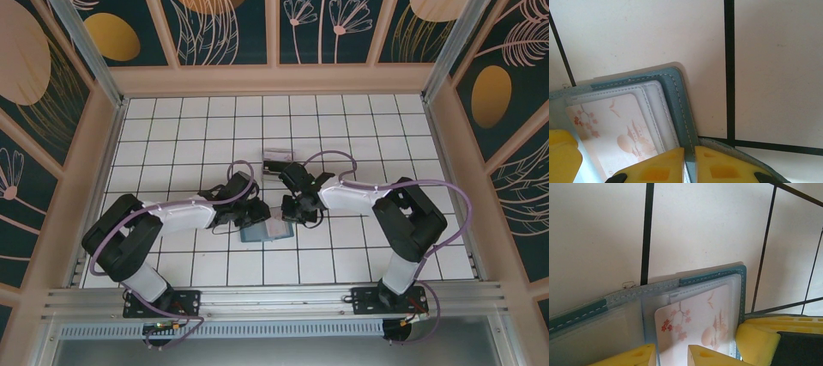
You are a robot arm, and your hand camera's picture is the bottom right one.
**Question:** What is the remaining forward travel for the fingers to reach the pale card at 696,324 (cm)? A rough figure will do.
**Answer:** 2

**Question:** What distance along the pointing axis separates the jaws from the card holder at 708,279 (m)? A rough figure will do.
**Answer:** 0.04

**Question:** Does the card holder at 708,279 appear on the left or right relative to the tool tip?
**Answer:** right

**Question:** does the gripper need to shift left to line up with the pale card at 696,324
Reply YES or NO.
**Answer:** NO

